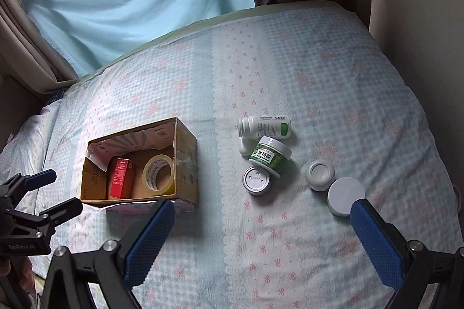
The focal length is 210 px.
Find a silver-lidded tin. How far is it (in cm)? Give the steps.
Pixel: (257, 180)
Edge pixels: (246, 170), (267, 191)
Size in the image = √((267 - 246)² + (191 - 170)²) = 30 px
True size ≈ 5.7 cm
Depth = focal length × true size / size in the image = 210 × 5.7 / 30 = 39.9 cm
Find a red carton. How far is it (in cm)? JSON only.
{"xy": [122, 178], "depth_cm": 43.0}
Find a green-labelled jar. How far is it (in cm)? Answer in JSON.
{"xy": [270, 156], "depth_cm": 37.6}
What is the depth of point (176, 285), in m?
0.34
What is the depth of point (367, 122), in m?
0.42
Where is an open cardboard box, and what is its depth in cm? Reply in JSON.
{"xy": [187, 154], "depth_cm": 41.5}
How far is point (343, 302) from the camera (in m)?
0.28
